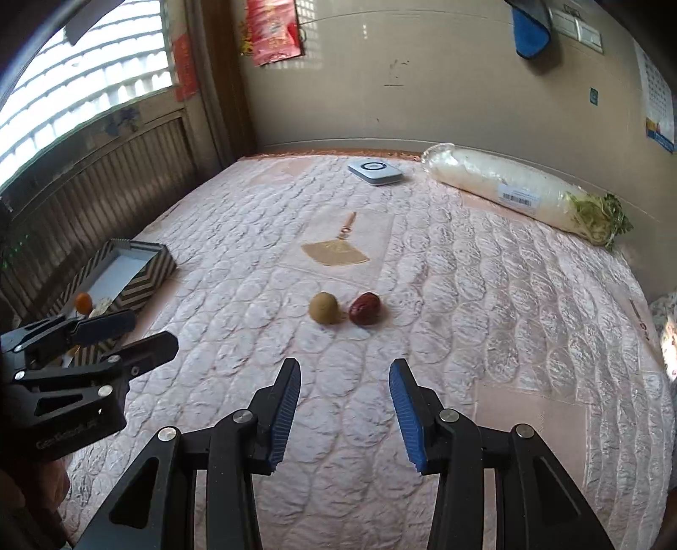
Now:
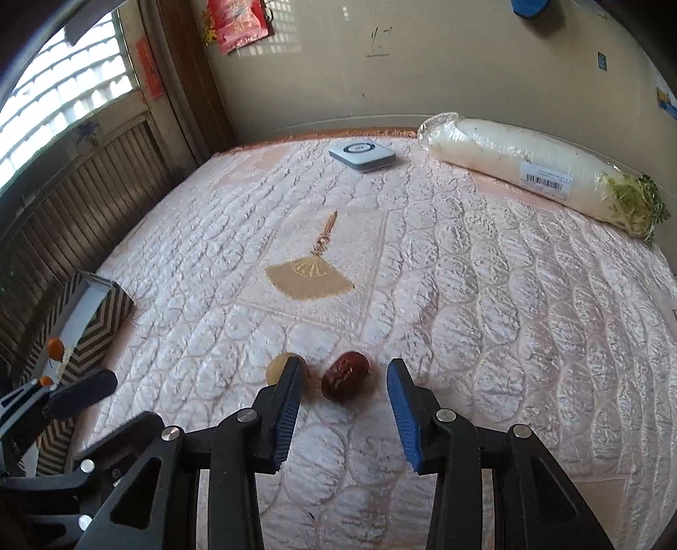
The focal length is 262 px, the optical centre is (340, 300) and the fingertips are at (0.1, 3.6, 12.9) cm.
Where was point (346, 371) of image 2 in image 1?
[367, 302]
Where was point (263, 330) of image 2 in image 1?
[302, 283]
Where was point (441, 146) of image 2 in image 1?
[438, 169]
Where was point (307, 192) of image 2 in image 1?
[331, 196]
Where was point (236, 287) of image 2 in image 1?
[278, 256]
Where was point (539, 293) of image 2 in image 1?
[502, 273]
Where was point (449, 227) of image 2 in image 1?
[439, 228]
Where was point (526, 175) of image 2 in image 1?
[503, 194]
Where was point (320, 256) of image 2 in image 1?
[344, 240]
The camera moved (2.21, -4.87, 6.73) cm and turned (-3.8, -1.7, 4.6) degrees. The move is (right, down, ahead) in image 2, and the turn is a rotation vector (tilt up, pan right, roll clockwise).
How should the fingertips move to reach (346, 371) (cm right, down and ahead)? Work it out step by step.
Match in image 1: (367, 302)
Lens distortion: small
Corrected for the turn = (367, 302) rotated by (3.8, 1.7, -4.6) degrees = (374, 282)
Shift in y = 282 − 371 = -89 px
Pixels from centre = 282 − 300 = -18 px
Depth = (focal length × move down − pixels from centre × move ahead) / shift = (262 × (-4.87) − (-18) × 6.73) / (-89) = (-1275.94 − (-121.14)) / (-89) = -1154.8 / (-89) = 13.0 cm
Right of the camera = (x − centre x) × depth / focal length = (346 − 340) × 13.0 / 262 = 0.3 cm
Down from the camera = (y − centre y) × depth / focal length = (371 − 300) × 13.0 / 262 = 3.5 cm
From the fingertips = (right, down, depth) − fingertips = (0.3, 3.5, 13.0) − (0.1, 3.6, 12.9) = (0.2, -0.1, 0.1) cm
If I closed now, would that point be between the fingertips? yes
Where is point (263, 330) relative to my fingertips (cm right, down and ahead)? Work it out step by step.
Match in image 1: (302, 283)
Lens distortion: small
Corrected for the turn = (302, 283) rotated by (3.8, 1.7, -4.6) degrees = (308, 268)
Shift in y = 268 − 330 = -62 px
Pixels from centre = 268 − 300 = -32 px
Depth = (focal length × move down − pixels from centre × move ahead) / shift = (262 × (-4.87) − (-32) × 6.73) / (-62) = (-1275.94 − (-215.36)) / (-62) = -1060.58 / (-62) = 17.1 cm
Right of the camera ≈ -5.2 cm
Down from the camera ≈ 2.0 cm
From the fingertips = (right, down, depth) − fingertips = (-5.2, 2.0, 17.1) − (0.1, 3.6, 12.9) = (-5.3, -1.6, 4.2) cm
If I closed now, would that point be between the fingertips? no
